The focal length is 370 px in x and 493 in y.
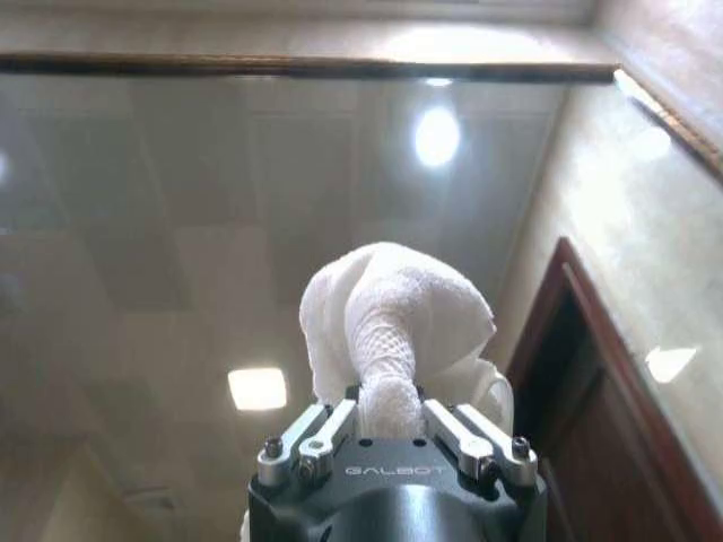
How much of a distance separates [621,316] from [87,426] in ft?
6.55

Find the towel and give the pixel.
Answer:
[390, 323]

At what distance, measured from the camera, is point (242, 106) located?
0.96 metres

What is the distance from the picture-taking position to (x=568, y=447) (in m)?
1.20

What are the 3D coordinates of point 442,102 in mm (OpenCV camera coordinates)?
(208, -363, 1017)

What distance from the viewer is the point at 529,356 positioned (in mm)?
1223

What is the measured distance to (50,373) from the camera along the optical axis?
4.552ft

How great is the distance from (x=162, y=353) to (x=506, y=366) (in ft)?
4.37

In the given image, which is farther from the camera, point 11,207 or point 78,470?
point 78,470

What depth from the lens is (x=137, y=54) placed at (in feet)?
2.06

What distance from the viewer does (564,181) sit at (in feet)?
3.46

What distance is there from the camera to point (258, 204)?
1.11 metres

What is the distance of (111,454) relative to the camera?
1708mm

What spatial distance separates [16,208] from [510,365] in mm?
1605

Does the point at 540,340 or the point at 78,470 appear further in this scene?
the point at 78,470

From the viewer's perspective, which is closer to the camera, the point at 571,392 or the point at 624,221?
the point at 624,221

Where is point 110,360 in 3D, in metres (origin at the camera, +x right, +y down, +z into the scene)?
(-0.981, 0.240, 1.389)

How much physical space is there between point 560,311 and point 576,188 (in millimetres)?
271
